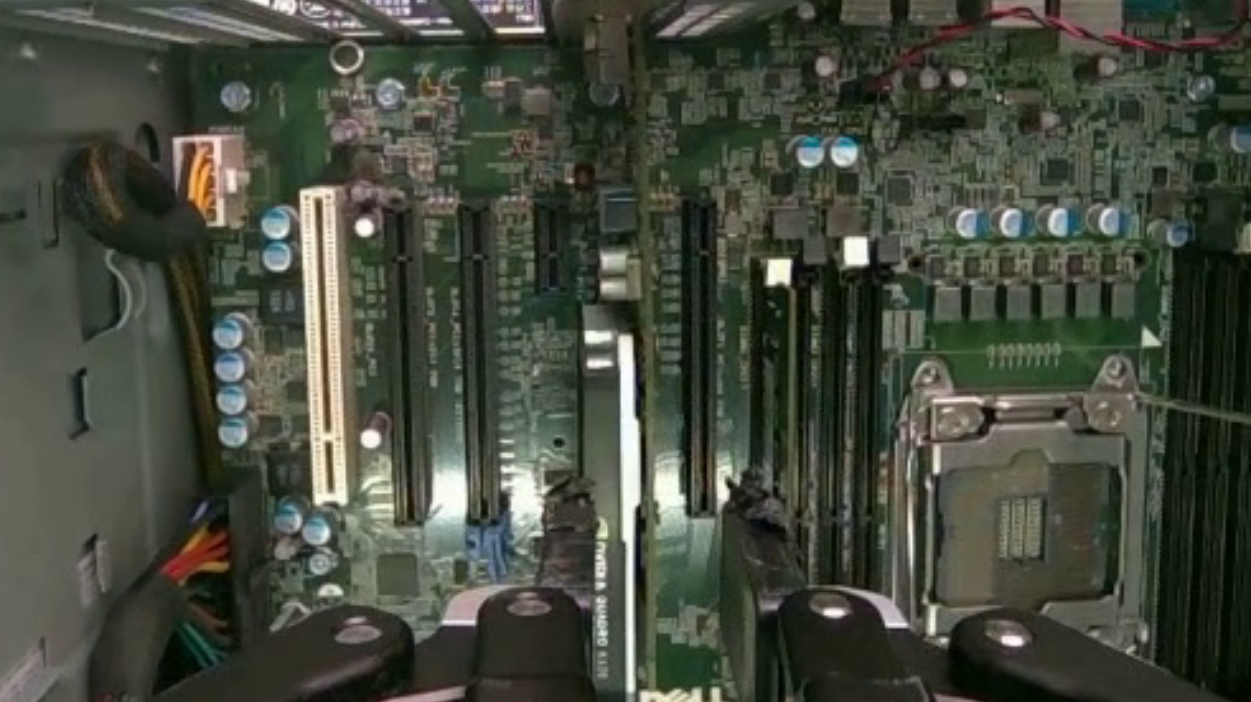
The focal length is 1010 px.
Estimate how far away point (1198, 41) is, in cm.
28.2
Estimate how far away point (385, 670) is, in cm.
9.3
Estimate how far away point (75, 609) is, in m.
0.216
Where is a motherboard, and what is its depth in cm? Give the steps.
Pixel: (532, 298)
Edge pixels: (243, 460), (1170, 319)
Size in the image = √((1170 - 243)² + (460 - 319)²) = 938 px
Actual size ≈ 27.0 cm
Distance = focal length × actual size / size in the image = 1010 × 27.0 / 938 = 29.1 cm
